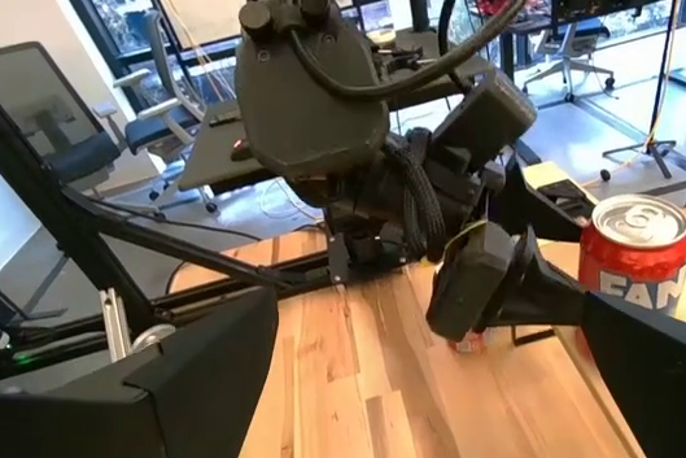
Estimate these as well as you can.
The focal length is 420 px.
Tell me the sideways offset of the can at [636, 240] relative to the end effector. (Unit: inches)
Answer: It comes to 5.2 inches to the right.
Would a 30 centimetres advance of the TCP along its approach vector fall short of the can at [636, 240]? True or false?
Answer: False.
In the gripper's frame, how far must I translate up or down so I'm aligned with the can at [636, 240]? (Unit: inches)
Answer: Go 1.5 inches down.
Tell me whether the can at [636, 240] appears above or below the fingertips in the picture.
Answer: The can at [636, 240] appears above the fingertips in the picture.
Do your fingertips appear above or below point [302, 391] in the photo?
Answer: The fingertips appear above point [302, 391] in the photo.
